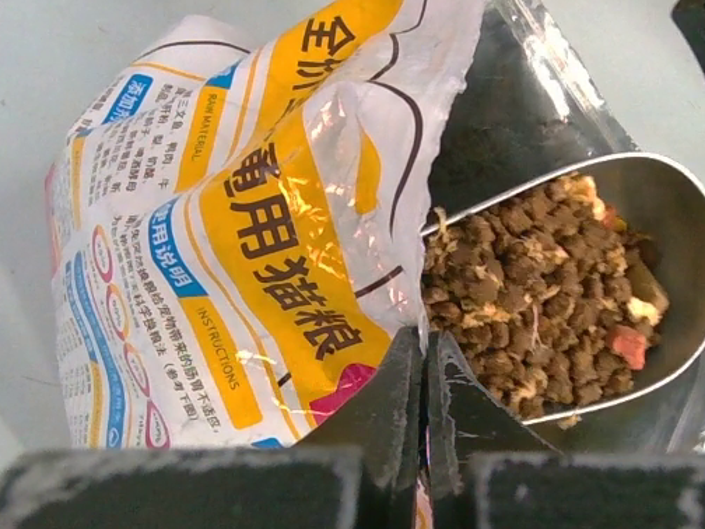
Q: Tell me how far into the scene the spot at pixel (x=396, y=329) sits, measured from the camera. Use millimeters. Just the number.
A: 141
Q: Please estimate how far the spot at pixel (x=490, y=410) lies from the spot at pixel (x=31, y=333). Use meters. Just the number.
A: 0.375
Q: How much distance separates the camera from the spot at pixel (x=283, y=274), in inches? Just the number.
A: 6.4
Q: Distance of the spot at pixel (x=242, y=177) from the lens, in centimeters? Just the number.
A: 16.7
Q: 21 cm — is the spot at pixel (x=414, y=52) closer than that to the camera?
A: Yes.
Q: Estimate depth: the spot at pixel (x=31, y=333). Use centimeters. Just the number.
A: 39.6
